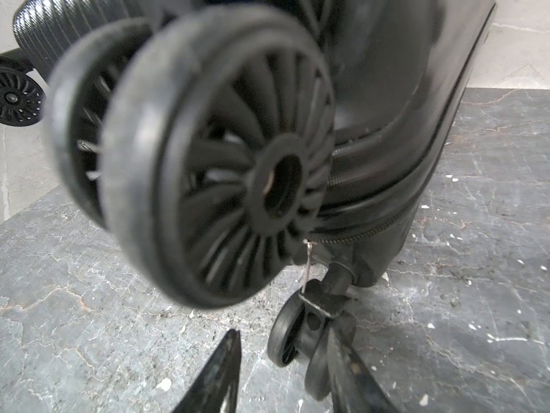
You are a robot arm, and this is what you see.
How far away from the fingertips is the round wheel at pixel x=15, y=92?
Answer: about 0.327 m
